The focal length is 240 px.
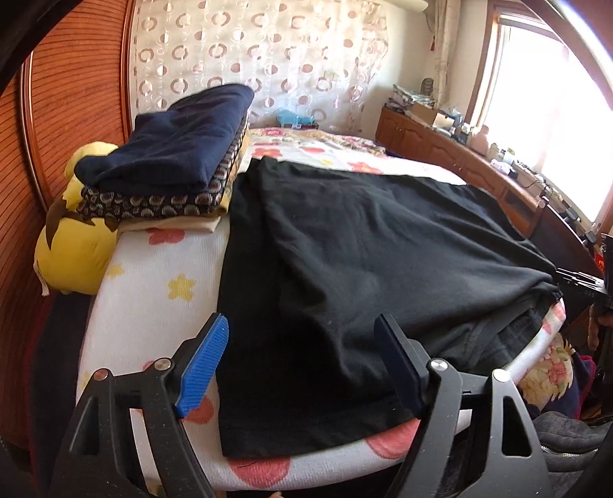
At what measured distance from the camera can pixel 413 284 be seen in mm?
183

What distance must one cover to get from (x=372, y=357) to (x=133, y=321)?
0.169 m

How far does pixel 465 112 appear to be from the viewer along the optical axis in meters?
1.364

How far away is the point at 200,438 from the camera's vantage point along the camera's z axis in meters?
0.097

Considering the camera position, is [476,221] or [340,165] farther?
[340,165]

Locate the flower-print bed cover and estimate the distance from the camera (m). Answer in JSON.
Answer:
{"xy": [153, 291], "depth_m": 0.163}

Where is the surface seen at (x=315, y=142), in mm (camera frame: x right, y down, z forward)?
(81, -656, 1231)

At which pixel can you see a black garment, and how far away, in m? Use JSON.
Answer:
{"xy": [364, 237], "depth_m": 0.219}

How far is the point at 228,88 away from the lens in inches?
11.45

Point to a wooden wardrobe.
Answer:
[77,115]

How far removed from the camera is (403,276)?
0.620 feet

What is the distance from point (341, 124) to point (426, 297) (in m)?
2.203

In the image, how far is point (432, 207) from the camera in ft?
1.021

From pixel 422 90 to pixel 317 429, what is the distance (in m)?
2.691

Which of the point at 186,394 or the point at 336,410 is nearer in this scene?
the point at 186,394

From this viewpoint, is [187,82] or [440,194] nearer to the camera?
[440,194]

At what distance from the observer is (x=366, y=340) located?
0.140 m

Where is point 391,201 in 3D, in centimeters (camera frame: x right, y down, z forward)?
(11.6, -7.3, 28.3)

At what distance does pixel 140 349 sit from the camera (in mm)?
128

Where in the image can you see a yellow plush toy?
[77,245]

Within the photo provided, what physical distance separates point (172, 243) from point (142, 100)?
83.65 inches
